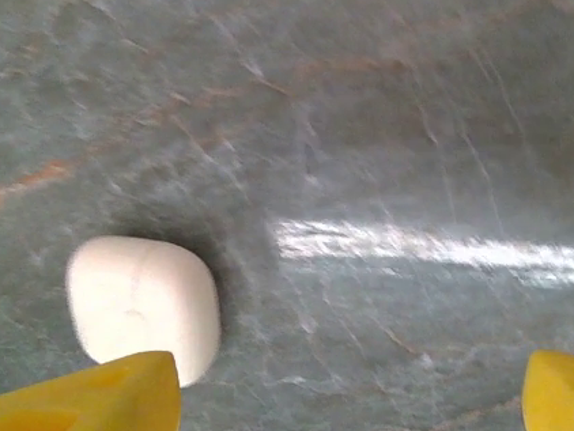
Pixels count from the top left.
- more distant of pixel [535, 337] / pixel [229, 265]: Pixel [229, 265].
- distance from camera to pixel [163, 388]: 9.2 cm.
- pixel [61, 313] depth (from camera): 20.2 cm.
- pixel [482, 271] camera depth: 13.0 cm.
- pixel [566, 415] or pixel [189, 30] in front: Pixel [566, 415].
